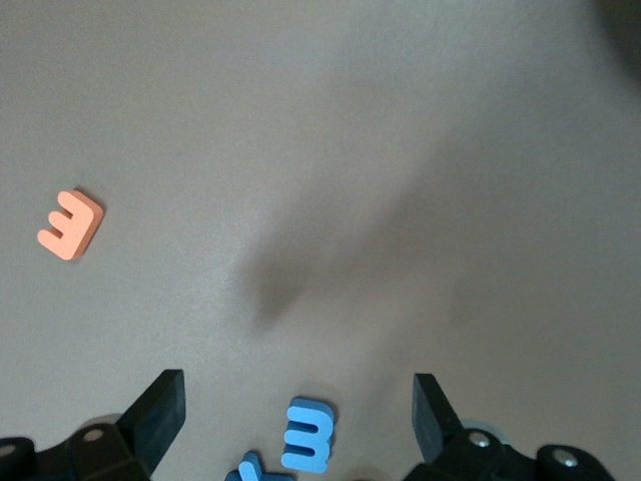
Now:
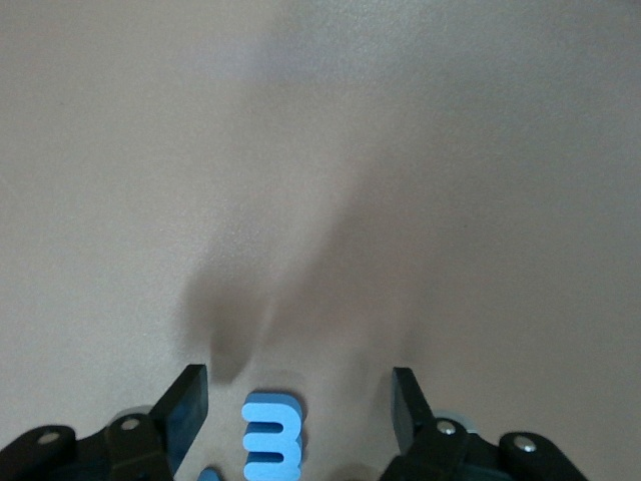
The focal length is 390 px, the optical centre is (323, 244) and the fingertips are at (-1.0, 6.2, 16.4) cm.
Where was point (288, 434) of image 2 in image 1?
[321, 435]
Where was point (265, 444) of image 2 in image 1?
[302, 440]
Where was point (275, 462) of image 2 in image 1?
[308, 455]
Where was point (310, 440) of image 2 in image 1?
[338, 441]
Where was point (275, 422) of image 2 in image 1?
[312, 424]
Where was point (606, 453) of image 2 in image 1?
out of view
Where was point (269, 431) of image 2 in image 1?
[306, 430]
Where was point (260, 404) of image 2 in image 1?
[302, 408]
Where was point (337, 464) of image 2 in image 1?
[356, 463]
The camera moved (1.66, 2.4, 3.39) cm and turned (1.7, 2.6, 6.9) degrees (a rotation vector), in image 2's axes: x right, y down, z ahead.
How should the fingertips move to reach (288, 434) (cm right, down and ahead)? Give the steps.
Same point in image 1: (321, 435)
Lens distortion: small
With the camera's turn undone = (321, 435) rotated by (-1.7, -2.6, -6.9) degrees = (327, 449)
Shift in x = 327 - 288 = 39 px
Pixels from centre = 327 - 323 = 4 px
Depth = (focal length · move right - pixels from centre · move ahead) / shift = (390 · 1.66 - 4 · 3.39) / 39 = (647.4 - 13.56) / 39 = 633.84 / 39 = 16.3 cm
Right of the camera = (x - centre x) · depth / focal length = (288 - 323) · 16.3 / 390 = -1.5 cm
Down from the camera = (y - centre y) · depth / focal length = (434 - 244) · 16.3 / 390 = 7.9 cm
From the fingertips = (right, down, depth) - fingertips = (-1.5, 7.9, 16.3) - (-1.0, 6.2, 16.4) = (-0.5, 1.7, -0.1) cm
Between the fingers? maybe
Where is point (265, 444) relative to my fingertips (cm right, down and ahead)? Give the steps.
Same point in image 1: (302, 440)
Lens distortion: small
With the camera's turn undone = (302, 440) rotated by (-1.7, -2.6, -6.9) degrees = (309, 457)
Shift in x = 309 - 265 = 44 px
Pixels from centre = 309 - 323 = -14 px
Depth = (focal length · move right - pixels from centre · move ahead) / shift = (390 · 1.66 - (-14) · 3.39) / 44 = (647.4 - (-47.46)) / 44 = 694.86 / 44 = 15.8 cm
Right of the camera = (x - centre x) · depth / focal length = (265 - 323) · 15.8 / 390 = -2.3 cm
Down from the camera = (y - centre y) · depth / focal length = (444 - 244) · 15.8 / 390 = 8.1 cm
From the fingertips = (right, down, depth) - fingertips = (-2.3, 8.1, 15.8) - (-1.0, 6.2, 16.4) = (-1.3, 1.9, -0.6) cm
Between the fingers? no
